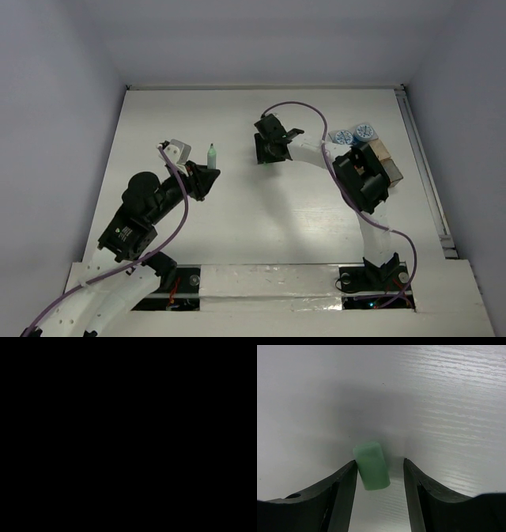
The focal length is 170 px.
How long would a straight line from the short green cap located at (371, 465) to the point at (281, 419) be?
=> 94 mm.
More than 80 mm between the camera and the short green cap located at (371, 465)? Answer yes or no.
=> Yes.
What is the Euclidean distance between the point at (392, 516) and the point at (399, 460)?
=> 63 mm.
